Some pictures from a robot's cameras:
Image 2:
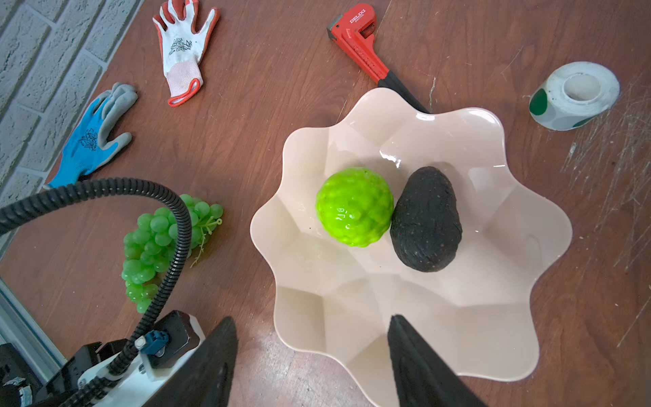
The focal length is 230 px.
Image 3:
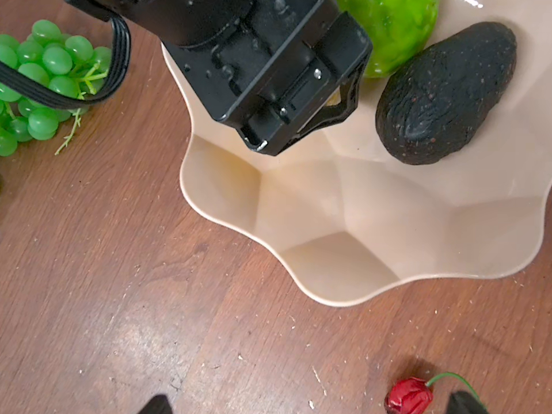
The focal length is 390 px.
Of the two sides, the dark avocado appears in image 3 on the right.
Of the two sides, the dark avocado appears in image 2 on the right.
